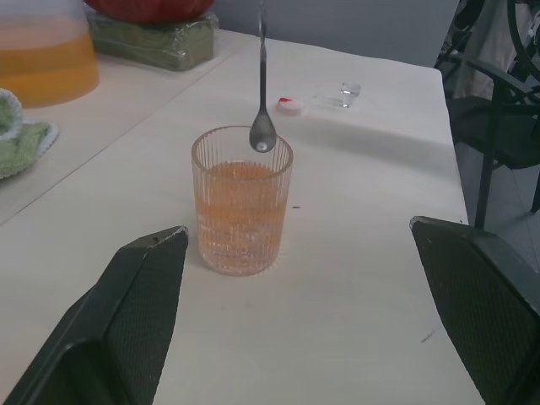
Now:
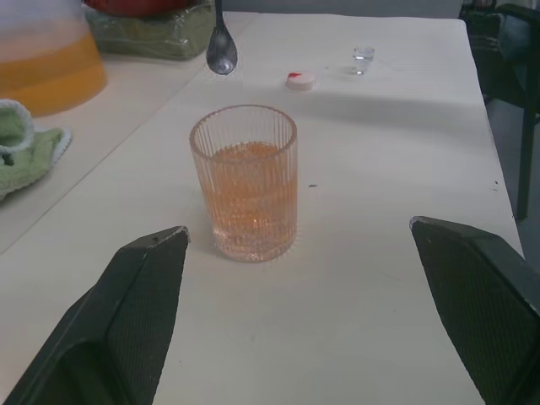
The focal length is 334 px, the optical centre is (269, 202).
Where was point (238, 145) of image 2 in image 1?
[235, 162]
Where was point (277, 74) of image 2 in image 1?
[268, 97]
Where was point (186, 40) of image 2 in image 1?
[183, 53]
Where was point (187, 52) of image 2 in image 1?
[183, 64]
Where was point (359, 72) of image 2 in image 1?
[344, 105]
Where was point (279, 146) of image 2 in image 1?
[276, 169]
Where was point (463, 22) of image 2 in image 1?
[439, 72]
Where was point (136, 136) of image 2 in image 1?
[125, 139]
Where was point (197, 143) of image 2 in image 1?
[198, 155]
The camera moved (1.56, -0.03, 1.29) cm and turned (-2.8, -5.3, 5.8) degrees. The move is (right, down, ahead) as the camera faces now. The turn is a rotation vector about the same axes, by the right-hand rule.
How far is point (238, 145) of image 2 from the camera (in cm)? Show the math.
In image 1: (235, 162)
Lens distortion: small
Corrected for the turn = (235, 162) rotated by (2.8, 5.3, -5.8) degrees = (261, 148)
Shift in x = 261 - 238 = 23 px
Pixels from centre = 261 - 269 = -8 px
Depth = (focal length * move right - pixels from centre * move ahead) / shift = (334 * 1.56 - (-8) * 1.29) / 23 = (521.04 - (-10.32)) / 23 = 531.36 / 23 = 23.1 cm
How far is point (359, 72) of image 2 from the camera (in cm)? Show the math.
In image 1: (344, 105)
Lens distortion: small
Corrected for the turn = (344, 105) rotated by (2.8, 5.3, -5.8) degrees = (367, 75)
Shift in x = 367 - 359 = 8 px, too small to triangulate
Estimated depth: about 46.2 cm
